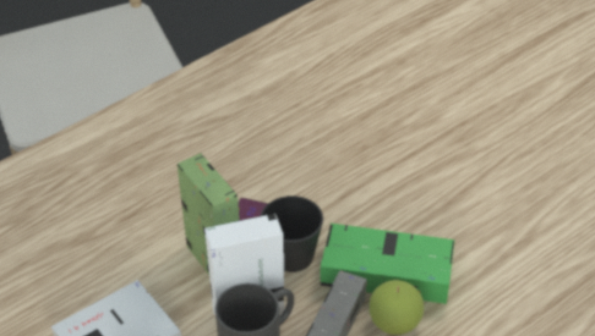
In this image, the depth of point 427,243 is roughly 151 cm.
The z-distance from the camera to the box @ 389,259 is 149 cm.
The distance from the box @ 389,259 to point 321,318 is 14 cm.
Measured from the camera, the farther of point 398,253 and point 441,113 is point 441,113.
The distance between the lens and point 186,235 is 154 cm.
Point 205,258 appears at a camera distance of 151 cm.
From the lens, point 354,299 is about 144 cm away.
